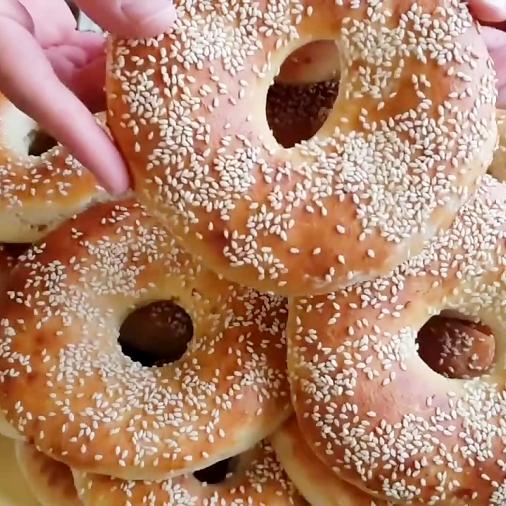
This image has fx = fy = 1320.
Judging by the image, how wide do you think the sesame seed bagel at (x=114, y=387) is?
A: 6 centimeters B: 13 centimeters
B: 13 centimeters
Please tell me the depth of the sesame seed bagel at (x=114, y=387) as seen from the camera.
A: 84 centimeters B: 56 centimeters
B: 56 centimeters
